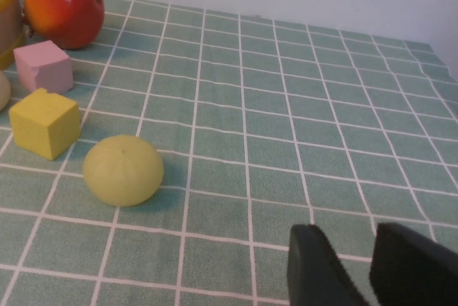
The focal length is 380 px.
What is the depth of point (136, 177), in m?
0.258
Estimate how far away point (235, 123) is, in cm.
36.4
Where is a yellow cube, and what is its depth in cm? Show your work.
Position in the image: (44, 115)
Edges: (11, 108), (78, 138)
Apparent size = sqrt((78 - 11)^2 + (138 - 108)^2) = 73 px
True size ≈ 5.4 cm
Depth = focal length * true size / apparent size = 380 * 5.4 / 73 = 28.1 cm
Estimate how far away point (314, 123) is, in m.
0.383
